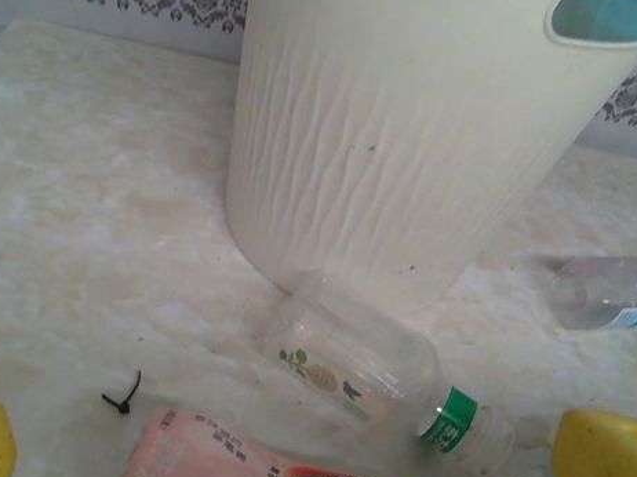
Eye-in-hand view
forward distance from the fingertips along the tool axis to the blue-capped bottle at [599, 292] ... 303 millimetres
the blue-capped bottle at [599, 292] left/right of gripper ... right
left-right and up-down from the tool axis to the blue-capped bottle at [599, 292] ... right: 255 millimetres and down: 160 millimetres
